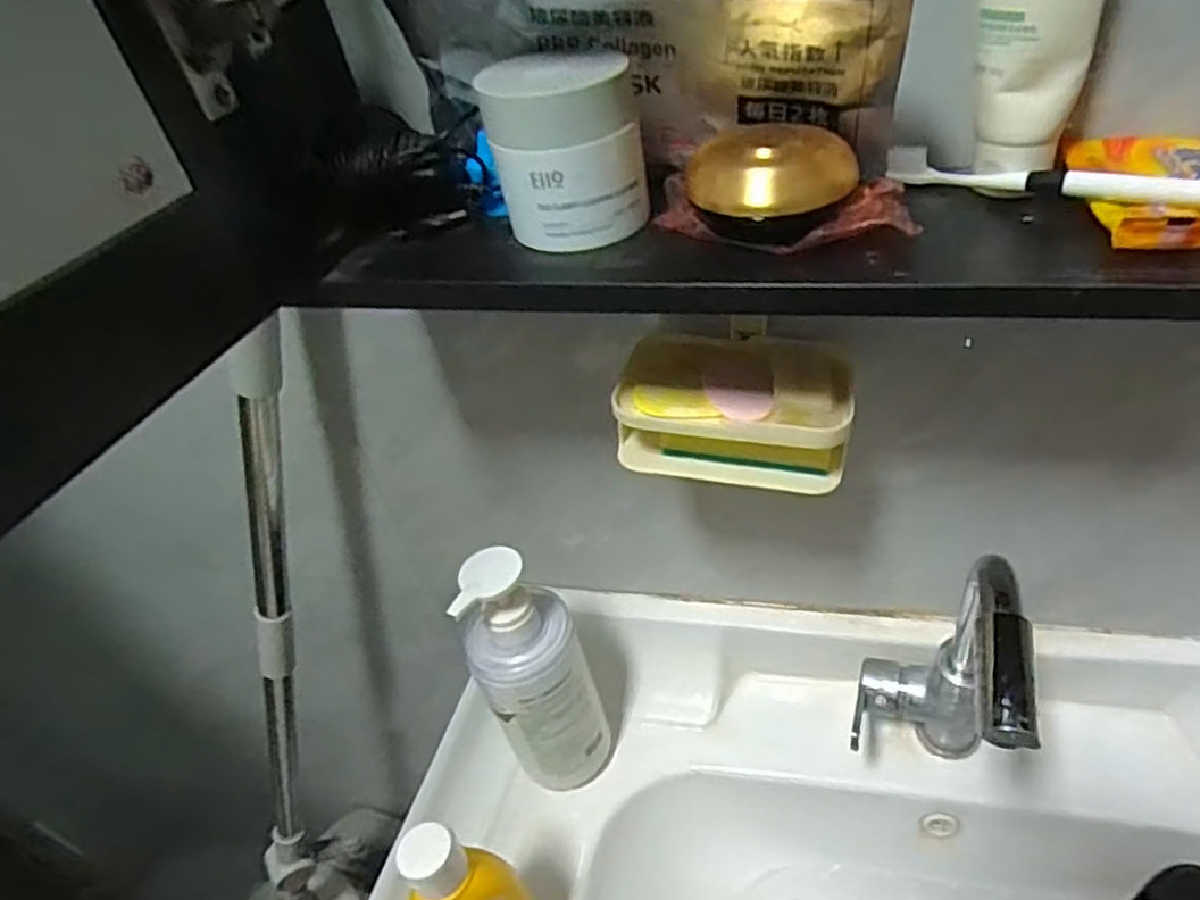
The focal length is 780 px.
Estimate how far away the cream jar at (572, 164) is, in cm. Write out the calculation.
Edges: (548, 53), (581, 252)
Physical size ≈ 9.7 cm
Size in pixels = sqrt((581 - 548)^2 + (252 - 53)^2) = 202 px
Depth = focal length * physical size / size in pixels = 780 * 9.7 / 202 = 37.5 cm
